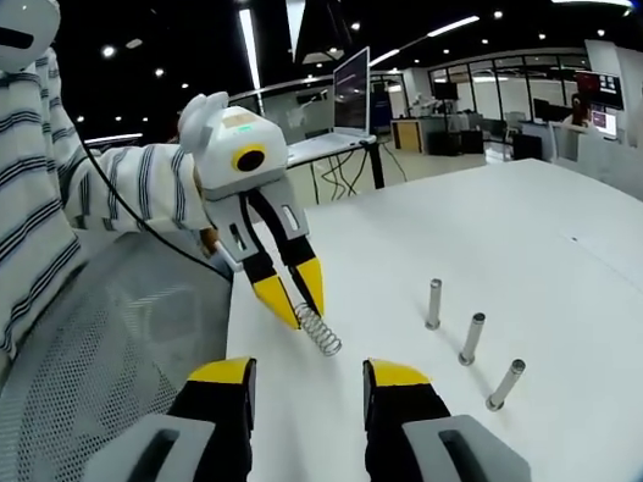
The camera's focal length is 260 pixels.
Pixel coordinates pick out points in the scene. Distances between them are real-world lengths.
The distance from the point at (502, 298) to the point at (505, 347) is 7.7 centimeters.
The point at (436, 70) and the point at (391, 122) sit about 209.2 centimeters from each other.
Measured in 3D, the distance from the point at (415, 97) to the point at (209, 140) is 630.4 centimeters.
